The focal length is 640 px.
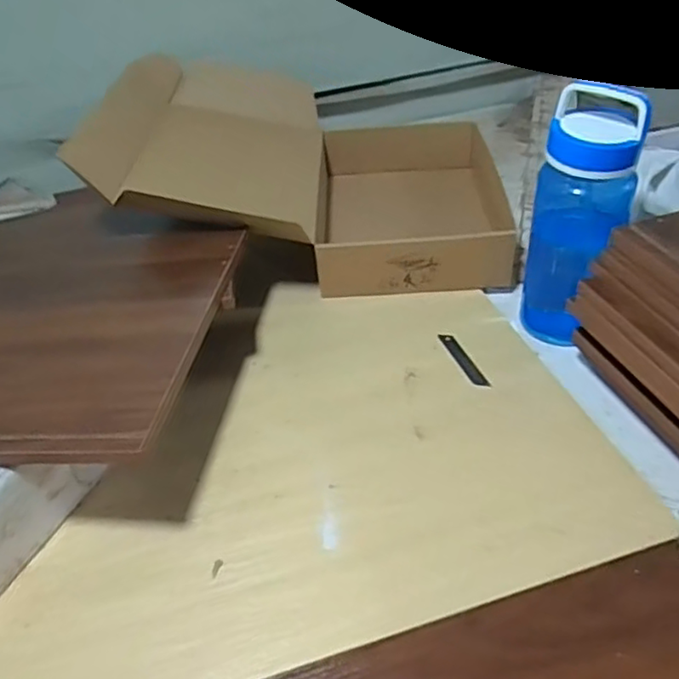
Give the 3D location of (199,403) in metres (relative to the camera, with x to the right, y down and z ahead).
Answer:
(-0.160, 0.074, 0.732)

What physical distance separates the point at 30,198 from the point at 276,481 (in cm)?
84.4

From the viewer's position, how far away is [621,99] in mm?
620

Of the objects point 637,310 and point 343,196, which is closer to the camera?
point 637,310

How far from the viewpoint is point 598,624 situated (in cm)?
42.0

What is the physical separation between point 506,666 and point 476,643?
0.022 metres

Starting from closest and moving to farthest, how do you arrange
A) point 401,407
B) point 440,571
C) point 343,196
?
point 440,571, point 401,407, point 343,196

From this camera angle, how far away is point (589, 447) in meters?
0.638

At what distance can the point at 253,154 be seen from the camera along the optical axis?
94.1 cm

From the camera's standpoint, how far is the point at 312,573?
1.864 feet

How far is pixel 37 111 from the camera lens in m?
1.221

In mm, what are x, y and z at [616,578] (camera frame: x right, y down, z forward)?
(193, 166, 446)

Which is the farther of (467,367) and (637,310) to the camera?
(467,367)

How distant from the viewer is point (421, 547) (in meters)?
0.574

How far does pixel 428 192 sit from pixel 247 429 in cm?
52.0

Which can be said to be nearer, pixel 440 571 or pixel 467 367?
pixel 440 571

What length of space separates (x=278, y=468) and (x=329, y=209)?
51.4cm

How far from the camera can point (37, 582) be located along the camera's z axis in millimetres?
583

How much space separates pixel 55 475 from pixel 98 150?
437 mm

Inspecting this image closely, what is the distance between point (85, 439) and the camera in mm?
516

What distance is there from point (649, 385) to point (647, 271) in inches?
4.13

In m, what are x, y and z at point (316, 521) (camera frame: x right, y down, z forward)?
(-0.021, 0.172, 0.607)

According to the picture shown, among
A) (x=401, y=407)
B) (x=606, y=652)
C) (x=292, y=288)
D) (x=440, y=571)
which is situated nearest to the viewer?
(x=606, y=652)
